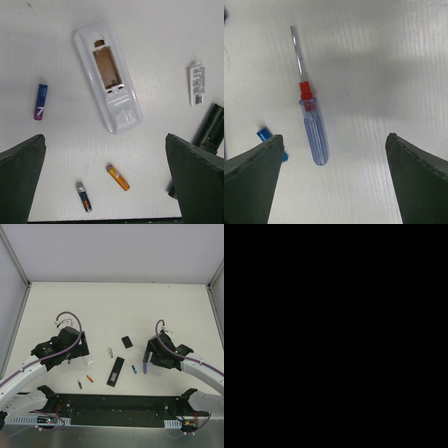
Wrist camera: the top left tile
Prompt: hmm, the small white cover near 197,84... left of my hand or right?
Response: Right.

Prompt: How long is a straight line from the fingertips to the long black plastic remote near 214,127, in centimetres?
Response: 20.7 cm.

Prompt: I need the approach-axis distance from the fingertips to the white plastic remote near 108,80. Use centimetres.
Response: 10.0 cm.

Prompt: find the forward offset of the small white cover near 197,84 from the fingertips along the tool axis
Use centimetres.
Response: 12.7 cm.

